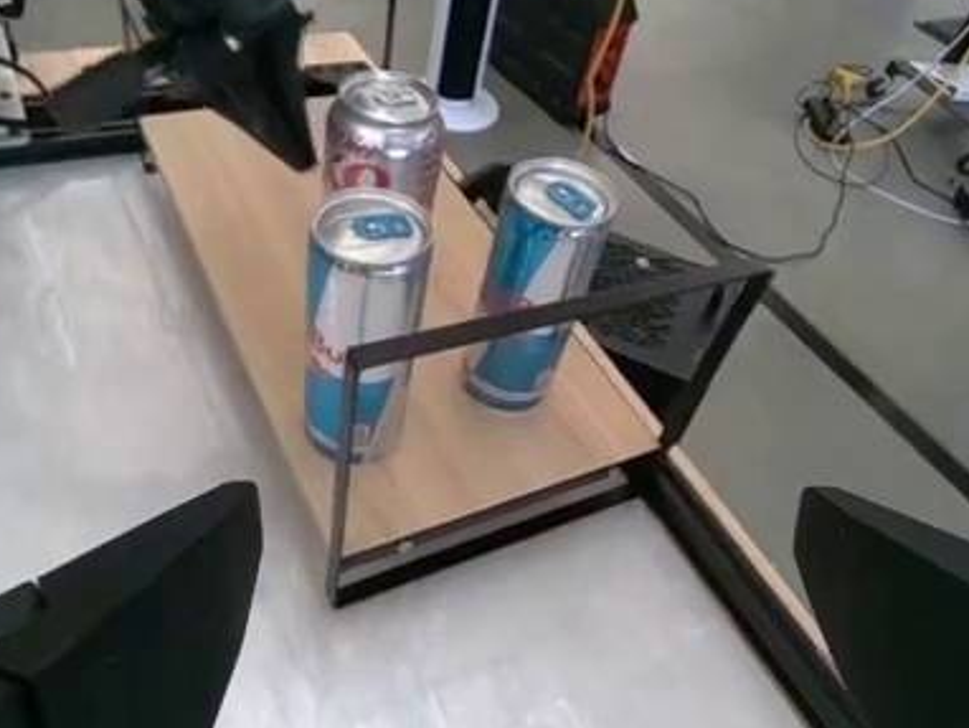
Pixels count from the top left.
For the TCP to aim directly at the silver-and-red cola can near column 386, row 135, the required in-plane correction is 46mm to the left and 27mm up.
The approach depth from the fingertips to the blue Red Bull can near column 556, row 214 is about 287mm.
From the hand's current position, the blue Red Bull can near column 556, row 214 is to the right.
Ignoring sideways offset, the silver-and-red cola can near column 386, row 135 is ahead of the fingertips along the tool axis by 320mm.
